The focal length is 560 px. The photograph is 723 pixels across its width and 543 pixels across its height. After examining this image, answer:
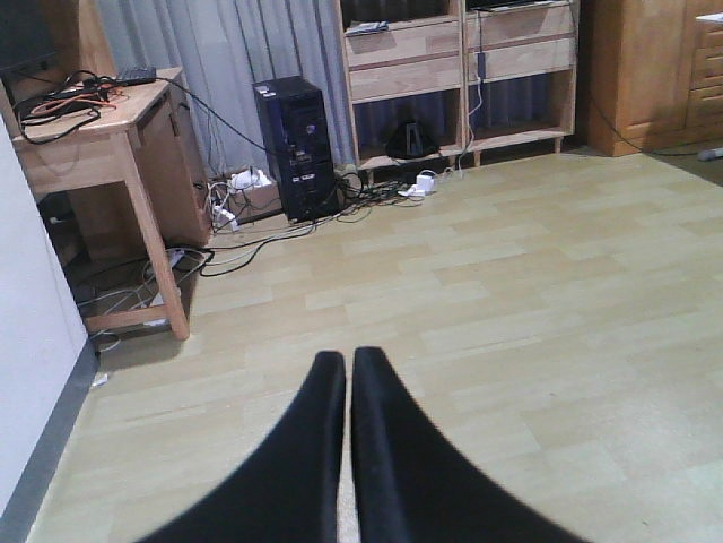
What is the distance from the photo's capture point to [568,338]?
63.00 inches

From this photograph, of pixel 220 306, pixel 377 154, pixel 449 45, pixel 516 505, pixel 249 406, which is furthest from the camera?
pixel 377 154

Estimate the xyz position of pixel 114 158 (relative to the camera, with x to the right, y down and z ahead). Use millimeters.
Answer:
(-665, -258, 1608)

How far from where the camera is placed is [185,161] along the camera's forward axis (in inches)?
94.22

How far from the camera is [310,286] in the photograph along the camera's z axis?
2067 millimetres

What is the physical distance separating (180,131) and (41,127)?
800 millimetres

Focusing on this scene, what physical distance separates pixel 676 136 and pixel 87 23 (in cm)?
287.4

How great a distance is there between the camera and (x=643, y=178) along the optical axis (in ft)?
8.47

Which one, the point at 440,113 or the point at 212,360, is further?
the point at 440,113

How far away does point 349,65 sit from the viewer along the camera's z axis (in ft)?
8.82

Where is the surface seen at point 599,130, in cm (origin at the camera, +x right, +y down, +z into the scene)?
(132.1, -62.3, 296.3)

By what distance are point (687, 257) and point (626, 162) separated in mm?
1009

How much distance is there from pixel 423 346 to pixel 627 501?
66.3 cm

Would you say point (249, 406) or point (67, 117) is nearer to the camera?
point (249, 406)

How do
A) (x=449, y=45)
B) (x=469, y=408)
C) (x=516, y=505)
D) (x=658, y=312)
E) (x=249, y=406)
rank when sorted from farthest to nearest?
(x=449, y=45) > (x=658, y=312) > (x=249, y=406) > (x=469, y=408) > (x=516, y=505)

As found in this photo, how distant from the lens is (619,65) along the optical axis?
269.5 cm

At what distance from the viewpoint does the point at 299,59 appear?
3.03 m

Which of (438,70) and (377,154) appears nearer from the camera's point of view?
(438,70)

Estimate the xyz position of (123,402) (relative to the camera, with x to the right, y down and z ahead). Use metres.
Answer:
(-0.638, 0.435, 1.607)

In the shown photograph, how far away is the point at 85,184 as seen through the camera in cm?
162.1

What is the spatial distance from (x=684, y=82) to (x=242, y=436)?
2.70 meters

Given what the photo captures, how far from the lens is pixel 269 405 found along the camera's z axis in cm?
150.3

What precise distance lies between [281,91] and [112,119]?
1.04m
